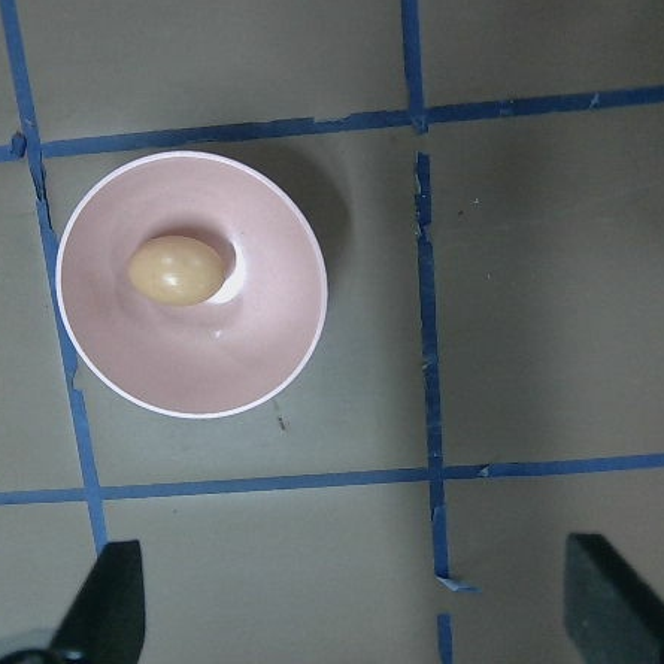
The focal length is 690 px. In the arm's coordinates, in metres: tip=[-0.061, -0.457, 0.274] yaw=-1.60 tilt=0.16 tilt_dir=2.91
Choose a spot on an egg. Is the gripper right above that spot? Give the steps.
Egg: pixel (173, 269)
Going straight down, the gripper lands at: (330, 303)
Offset right in the picture: about -0.091 m
Offset up in the picture: about 0.016 m
Picture right, in the arm's axes = (cos(yaw), sin(yaw)) = (cos(-1.60), sin(-1.60)) = (-0.029, -1.000)
Picture up, in the arm's axes = (-sin(yaw), cos(yaw)) = (1.000, -0.029)
Move = offset right * picture right + offset up * picture up = -0.091 * (-0.029, -1.000) + 0.016 * (1.000, -0.029) = (0.019, 0.091) m
Target = tip + move = (-0.061, -0.457) + (0.019, 0.091) = (-0.042, -0.366) m
Length of the move = sqrt(0.019^2 + 0.091^2) = 0.093 m
Lined up (within 0.02 m)? 0.093 >= 0.02, so no
